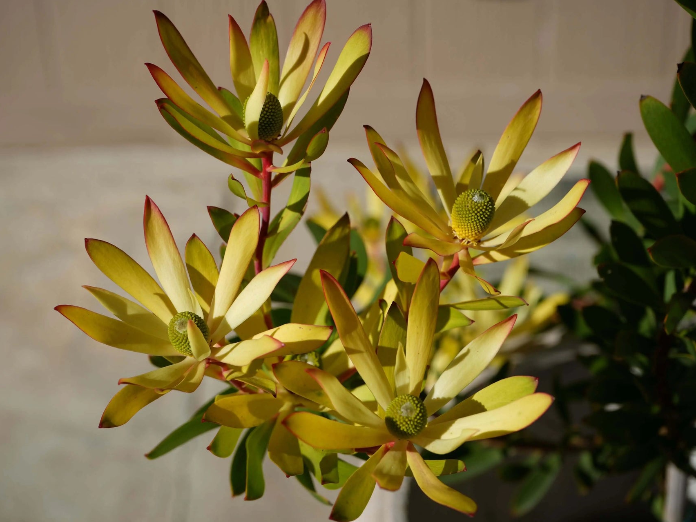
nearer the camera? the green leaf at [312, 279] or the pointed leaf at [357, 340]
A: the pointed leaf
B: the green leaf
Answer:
A
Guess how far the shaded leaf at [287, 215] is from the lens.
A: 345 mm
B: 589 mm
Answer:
A
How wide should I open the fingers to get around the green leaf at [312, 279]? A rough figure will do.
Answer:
15 mm
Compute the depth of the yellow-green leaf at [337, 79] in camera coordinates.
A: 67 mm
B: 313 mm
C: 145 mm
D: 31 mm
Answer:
B
